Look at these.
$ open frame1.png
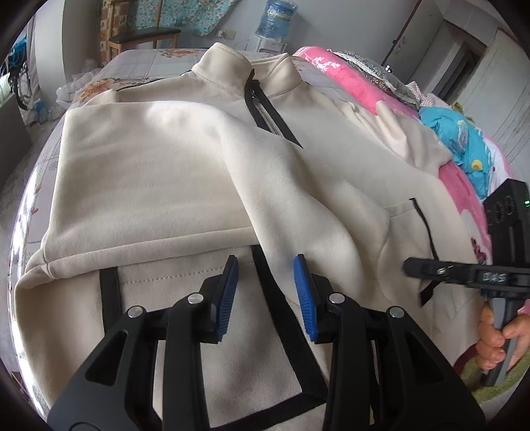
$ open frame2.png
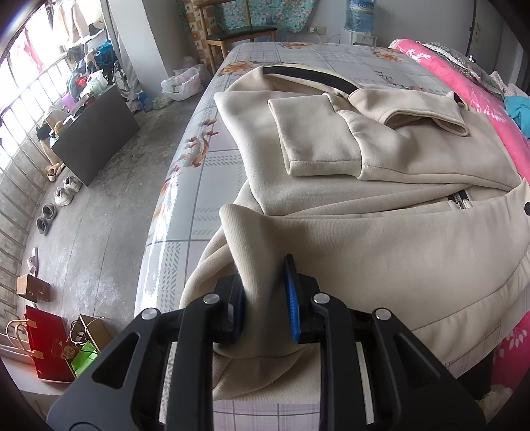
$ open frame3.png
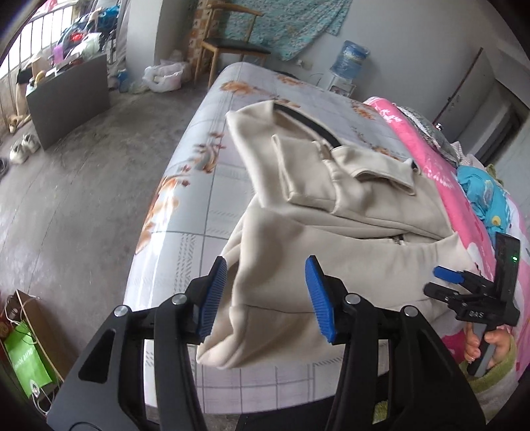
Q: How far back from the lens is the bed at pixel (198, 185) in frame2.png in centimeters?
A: That's 18.0 centimeters.
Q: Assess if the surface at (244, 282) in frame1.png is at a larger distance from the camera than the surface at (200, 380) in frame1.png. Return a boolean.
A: True
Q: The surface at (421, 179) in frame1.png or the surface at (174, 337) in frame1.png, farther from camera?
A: The surface at (421, 179) in frame1.png.
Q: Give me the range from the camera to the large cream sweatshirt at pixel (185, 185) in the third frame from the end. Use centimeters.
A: 14.3 centimeters from the camera.
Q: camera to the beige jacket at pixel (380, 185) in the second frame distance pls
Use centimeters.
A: I'd estimate 15.2 centimeters.
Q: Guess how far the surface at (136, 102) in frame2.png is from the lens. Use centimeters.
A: Maybe 125.1 centimeters.
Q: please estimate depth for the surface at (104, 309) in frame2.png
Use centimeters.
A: 56.9 centimeters, roughly.
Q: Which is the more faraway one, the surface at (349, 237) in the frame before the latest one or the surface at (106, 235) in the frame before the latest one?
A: The surface at (106, 235) in the frame before the latest one is deeper.
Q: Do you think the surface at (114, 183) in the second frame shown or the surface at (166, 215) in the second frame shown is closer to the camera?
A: The surface at (166, 215) in the second frame shown is in front.
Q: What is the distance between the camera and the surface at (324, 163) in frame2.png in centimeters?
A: It's about 15.3 centimeters away.
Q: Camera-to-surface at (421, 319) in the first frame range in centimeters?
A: The surface at (421, 319) in the first frame sits about 13.2 centimeters away.
